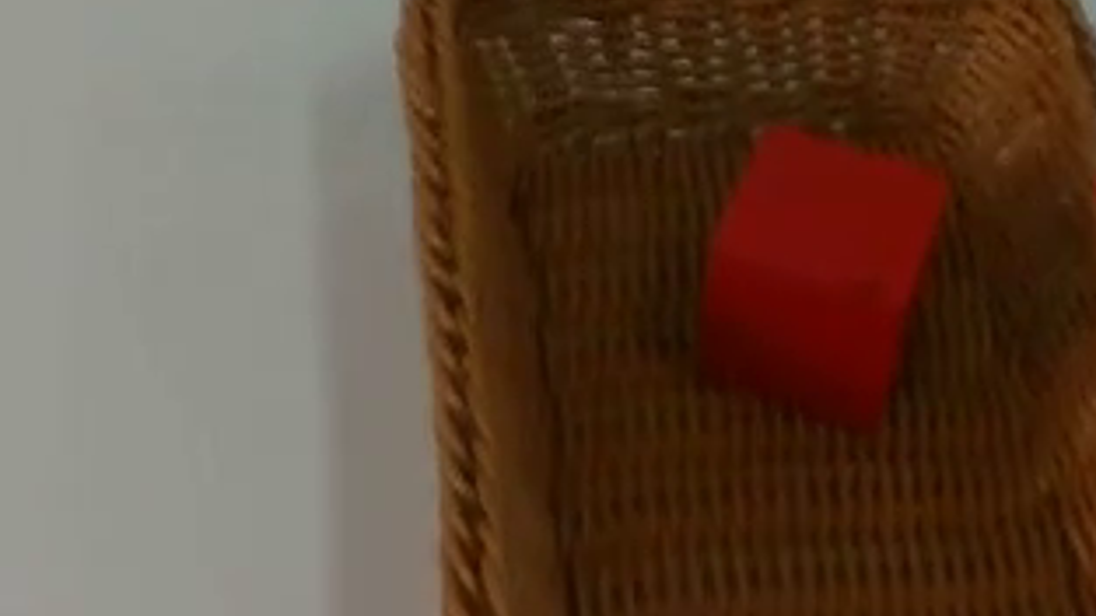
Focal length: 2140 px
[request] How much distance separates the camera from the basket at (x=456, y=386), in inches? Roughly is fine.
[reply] Approximately 19 in.
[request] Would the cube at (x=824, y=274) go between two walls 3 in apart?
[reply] Yes.
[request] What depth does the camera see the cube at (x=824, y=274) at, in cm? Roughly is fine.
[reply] Approximately 50 cm.
